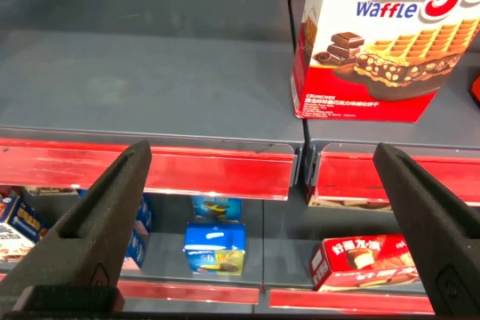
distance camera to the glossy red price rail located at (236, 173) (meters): 0.22
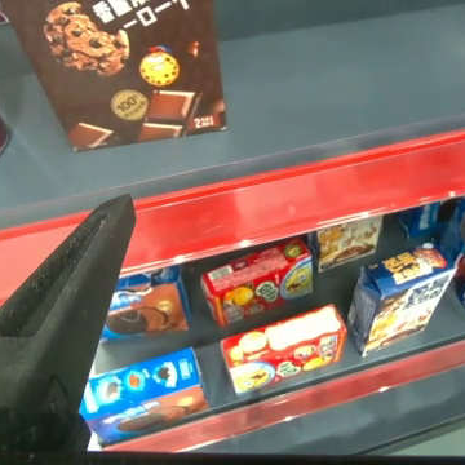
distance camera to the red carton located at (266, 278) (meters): 0.60
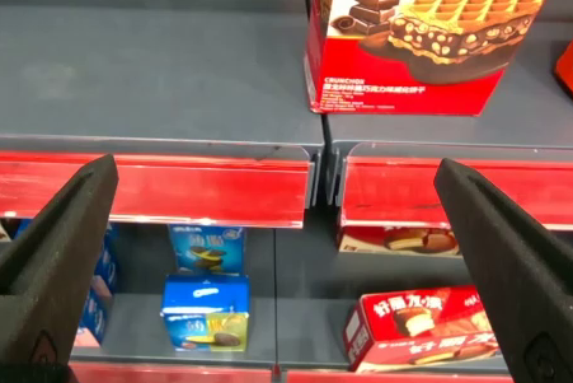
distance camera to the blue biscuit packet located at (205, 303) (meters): 0.46
